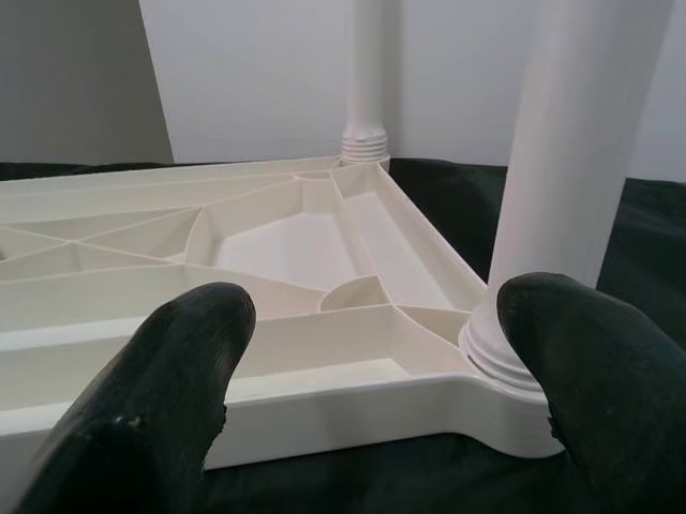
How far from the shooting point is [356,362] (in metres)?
0.208

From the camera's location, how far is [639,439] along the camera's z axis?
0.064 m

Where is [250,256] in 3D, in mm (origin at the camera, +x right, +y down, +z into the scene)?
(-72, 4, 335)

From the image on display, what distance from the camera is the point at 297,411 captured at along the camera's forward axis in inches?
6.41

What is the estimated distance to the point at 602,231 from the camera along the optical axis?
0.145 m

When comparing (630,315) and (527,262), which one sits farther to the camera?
(527,262)

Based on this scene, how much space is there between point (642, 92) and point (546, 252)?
55 mm

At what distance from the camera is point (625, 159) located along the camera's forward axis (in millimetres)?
137

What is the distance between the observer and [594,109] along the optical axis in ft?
0.421

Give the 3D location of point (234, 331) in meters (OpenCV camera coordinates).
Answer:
(-0.022, 0.016, 0.088)

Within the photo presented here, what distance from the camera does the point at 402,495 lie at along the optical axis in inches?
6.24

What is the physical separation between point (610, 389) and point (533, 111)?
0.099 metres

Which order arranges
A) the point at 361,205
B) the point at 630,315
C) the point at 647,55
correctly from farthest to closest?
the point at 361,205 > the point at 647,55 > the point at 630,315

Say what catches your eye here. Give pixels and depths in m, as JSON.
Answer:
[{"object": "corner leg", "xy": [562, 161], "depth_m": 0.135}]

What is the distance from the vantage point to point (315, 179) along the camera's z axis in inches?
15.71

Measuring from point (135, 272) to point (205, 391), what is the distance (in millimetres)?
193

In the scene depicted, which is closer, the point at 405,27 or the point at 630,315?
the point at 630,315

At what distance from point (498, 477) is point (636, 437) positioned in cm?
11.5
